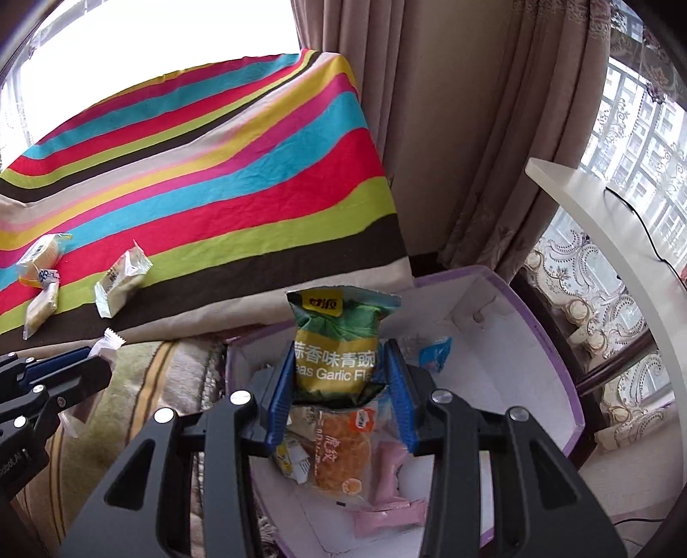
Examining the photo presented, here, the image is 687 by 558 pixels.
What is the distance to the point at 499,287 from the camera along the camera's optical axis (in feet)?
0.92

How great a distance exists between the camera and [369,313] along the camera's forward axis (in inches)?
4.48

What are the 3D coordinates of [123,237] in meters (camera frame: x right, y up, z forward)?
(-0.272, 0.056, 0.243)

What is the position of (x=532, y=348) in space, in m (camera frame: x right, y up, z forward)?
(0.223, -0.077, 0.247)

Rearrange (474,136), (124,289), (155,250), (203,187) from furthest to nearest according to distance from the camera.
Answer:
(474,136), (203,187), (155,250), (124,289)

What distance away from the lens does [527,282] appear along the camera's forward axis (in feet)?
3.01

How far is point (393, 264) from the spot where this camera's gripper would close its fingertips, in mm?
132

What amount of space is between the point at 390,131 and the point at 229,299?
53.7 cm

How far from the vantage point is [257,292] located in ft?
0.70

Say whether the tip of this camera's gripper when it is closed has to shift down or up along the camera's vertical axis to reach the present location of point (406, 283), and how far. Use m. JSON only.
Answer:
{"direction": "up", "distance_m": 0.036}

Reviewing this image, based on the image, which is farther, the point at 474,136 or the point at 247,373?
the point at 474,136

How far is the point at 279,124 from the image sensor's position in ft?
1.05

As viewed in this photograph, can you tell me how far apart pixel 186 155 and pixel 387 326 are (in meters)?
0.43

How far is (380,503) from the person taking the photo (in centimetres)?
19.5

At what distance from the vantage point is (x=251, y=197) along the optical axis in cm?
29.5

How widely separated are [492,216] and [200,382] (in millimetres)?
785

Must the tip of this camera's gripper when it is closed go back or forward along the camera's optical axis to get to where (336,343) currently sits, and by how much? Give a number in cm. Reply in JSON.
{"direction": "back", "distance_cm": 1.9}

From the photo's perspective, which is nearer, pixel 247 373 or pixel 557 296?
pixel 247 373

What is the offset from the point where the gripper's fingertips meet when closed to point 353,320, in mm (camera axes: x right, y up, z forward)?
(3, 20, -16)

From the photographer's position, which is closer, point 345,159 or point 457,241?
point 345,159

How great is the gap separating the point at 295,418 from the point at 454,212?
2.894ft

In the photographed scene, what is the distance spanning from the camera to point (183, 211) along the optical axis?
0.28 metres

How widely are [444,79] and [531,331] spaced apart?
0.57 meters

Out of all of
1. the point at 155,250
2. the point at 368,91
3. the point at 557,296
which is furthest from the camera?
the point at 557,296

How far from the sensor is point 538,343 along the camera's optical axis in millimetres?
238

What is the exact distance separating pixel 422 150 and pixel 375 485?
0.71 metres

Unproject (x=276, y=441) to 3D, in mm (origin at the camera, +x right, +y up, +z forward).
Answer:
(-20, -49, 69)
